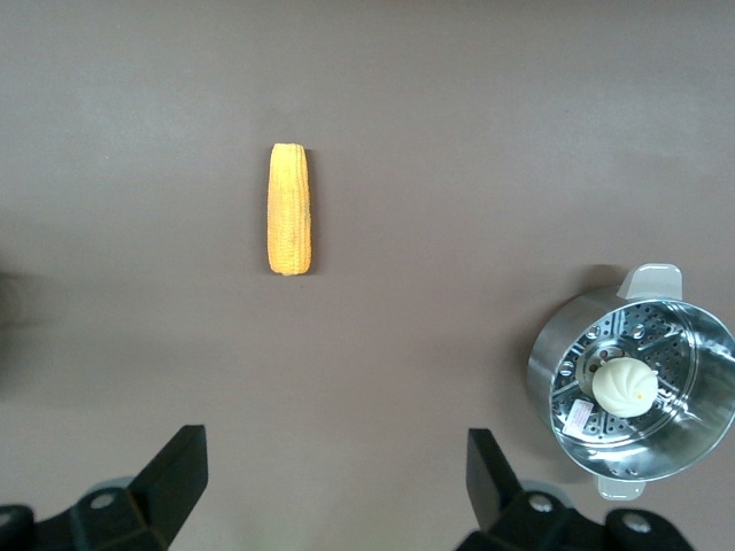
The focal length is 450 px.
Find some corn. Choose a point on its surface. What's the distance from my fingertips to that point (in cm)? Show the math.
Where the fingertips would meet: at (341, 439), depth ~ 16.4 cm
Corn: at (289, 217), depth ~ 51.1 cm
Forward = object depth - fingertip depth = 51.1 - 16.4 = 34.7 cm
Right of the fingertips ~ -8.1 cm
Down from the fingertips ~ -12.8 cm
Straight-line distance = sqrt(forward**2 + right**2 + down**2) = sqrt(34.7**2 + (-8.1)**2 + (-12.8)**2) = 37.9 cm
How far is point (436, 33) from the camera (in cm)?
51.7
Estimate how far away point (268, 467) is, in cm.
62.0
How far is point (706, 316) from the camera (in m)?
0.516
